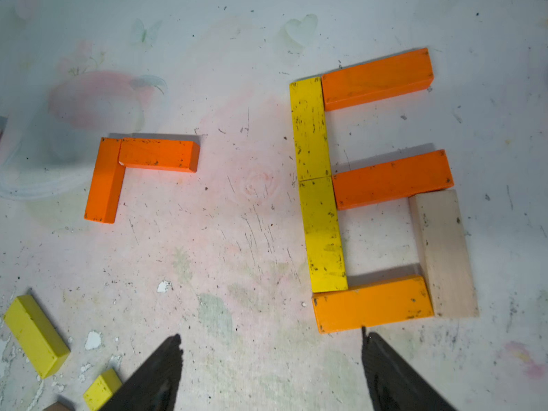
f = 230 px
Which horizontal and vertical shift centers the end effector on the orange block at (x=400, y=74)? Round it. Don't use digits. Answer: right five inches / up four inches
Which way is the yellow building block at (x=308, y=114) from the gripper, left or right? Answer: right
How deep is the orange block at (x=400, y=74) relative to the fingertips, in the gripper's pointing direction? Round it. Don't use digits. Answer: seven inches
